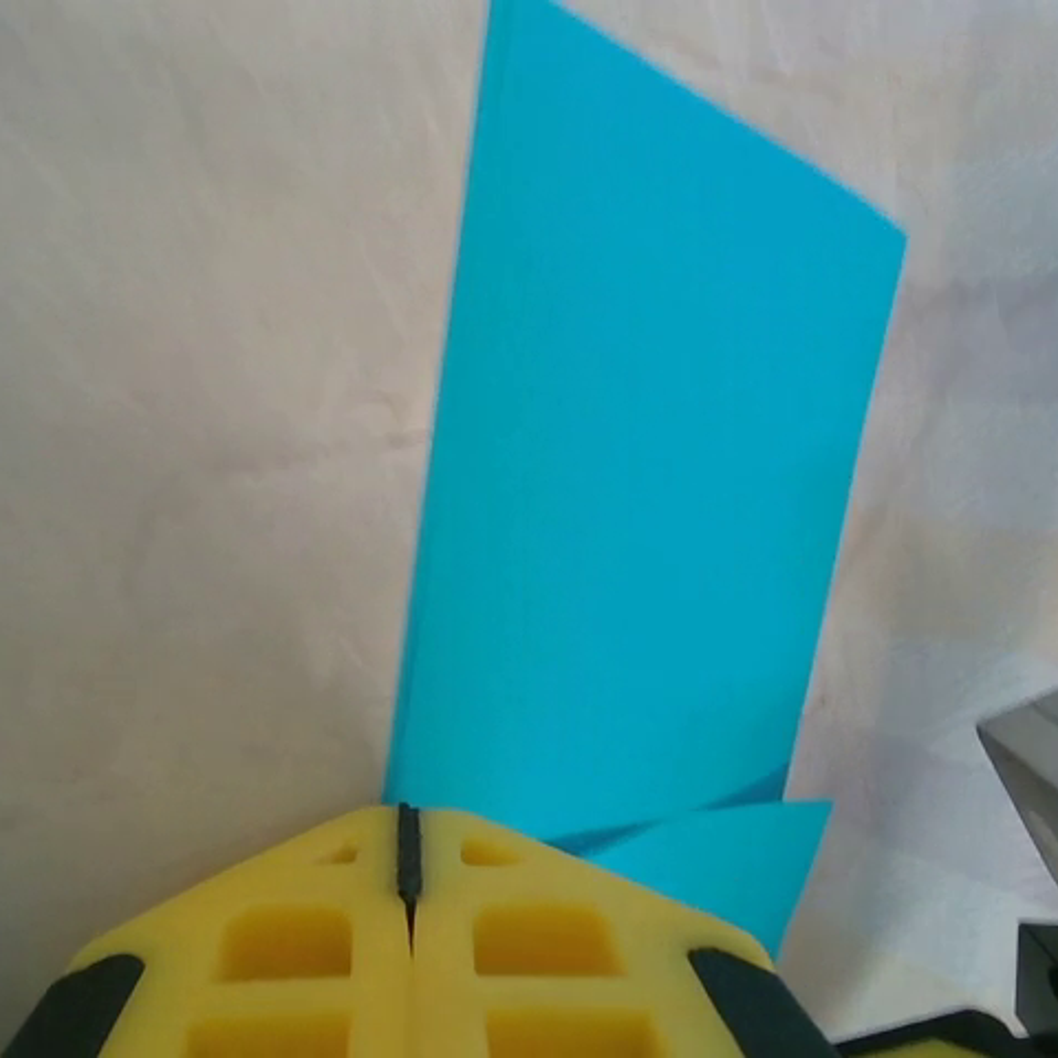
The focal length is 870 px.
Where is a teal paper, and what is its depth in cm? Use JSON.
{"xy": [673, 292], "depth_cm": 11.6}
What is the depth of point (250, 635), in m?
0.08
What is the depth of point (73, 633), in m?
0.07
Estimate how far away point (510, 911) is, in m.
0.07
